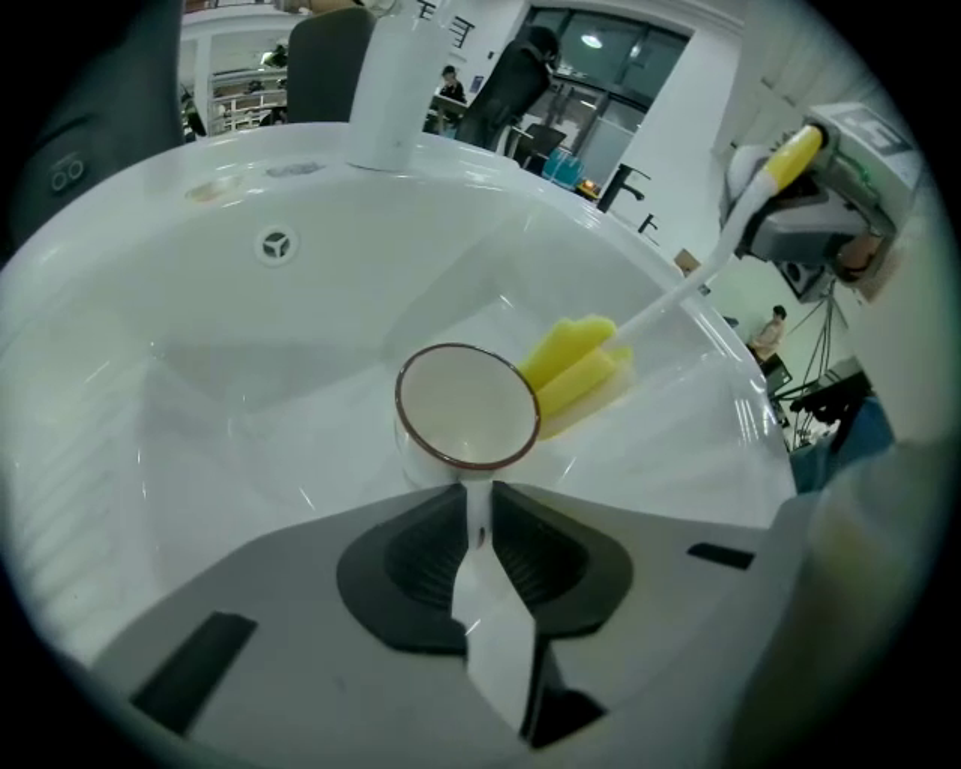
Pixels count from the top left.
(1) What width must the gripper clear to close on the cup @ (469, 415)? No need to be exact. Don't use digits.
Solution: three inches
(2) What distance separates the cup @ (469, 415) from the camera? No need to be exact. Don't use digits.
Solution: five inches
